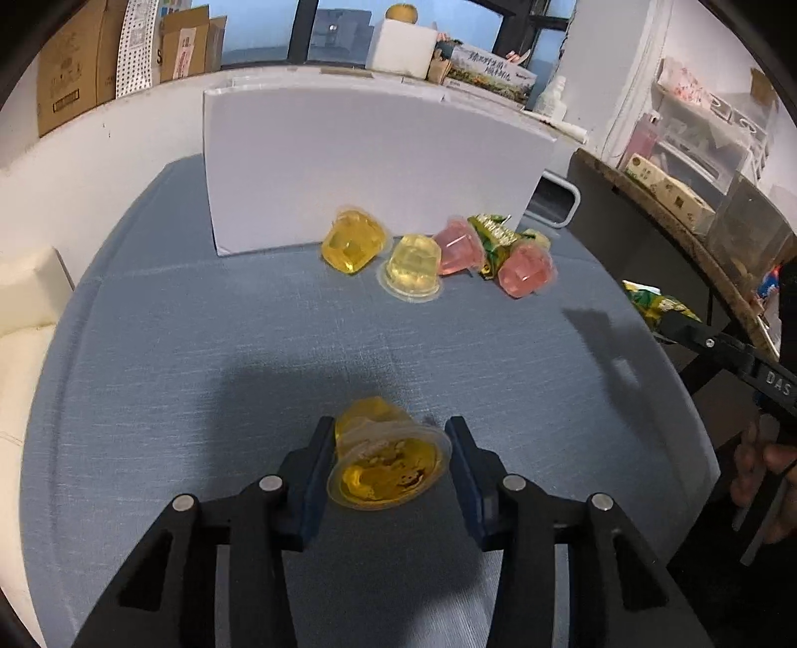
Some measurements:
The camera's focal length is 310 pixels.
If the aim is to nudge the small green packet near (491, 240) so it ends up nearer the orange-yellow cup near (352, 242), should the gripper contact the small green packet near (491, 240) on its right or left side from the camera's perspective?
Right.
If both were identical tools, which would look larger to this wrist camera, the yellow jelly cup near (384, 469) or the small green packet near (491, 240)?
The yellow jelly cup.
